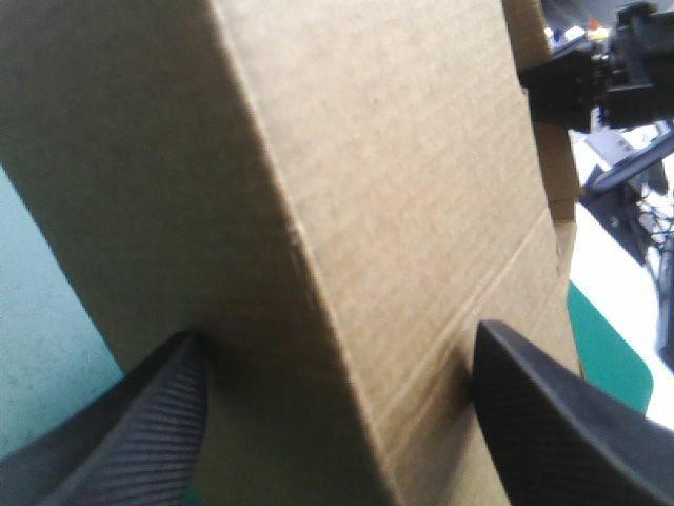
As far as I can tell, the spot at (383, 210) is 112mm from the camera.
The camera is separated from the spot at (351, 465) by 106mm.
When the spot at (137, 299) and the spot at (350, 400) are compared by distance to the camera, the closer is the spot at (350, 400).
From where the picture was taken, the spot at (332, 332) is about 94mm away.
The z-distance from the camera to the spot at (497, 454) is 107mm.
The spot at (344, 464) appears at a camera distance of 107mm.
The 3D distance between the spot at (332, 332) and the spot at (137, 299) comes to 60mm.
